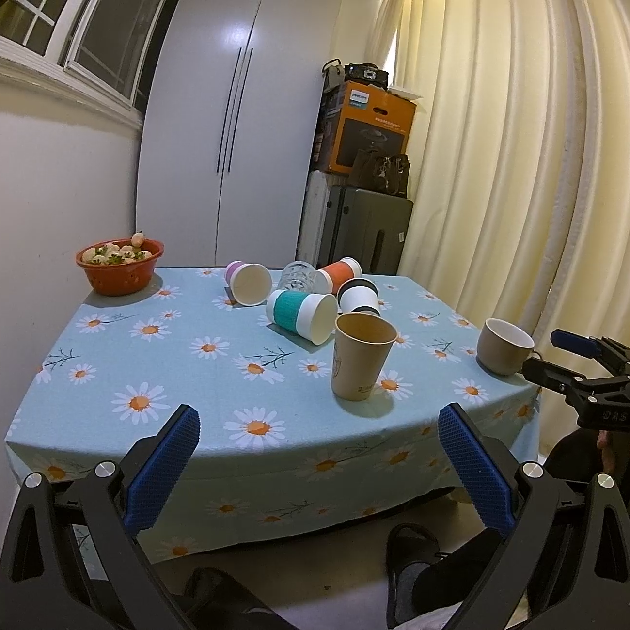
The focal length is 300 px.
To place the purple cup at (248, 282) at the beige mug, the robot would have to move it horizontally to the right in the image.
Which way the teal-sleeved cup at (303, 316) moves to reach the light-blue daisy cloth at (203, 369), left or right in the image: left.
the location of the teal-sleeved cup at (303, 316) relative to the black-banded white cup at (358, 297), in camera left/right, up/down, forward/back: 3.4 in left, 1.3 in down and 2.7 in back
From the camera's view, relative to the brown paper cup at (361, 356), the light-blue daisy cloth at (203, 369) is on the left.
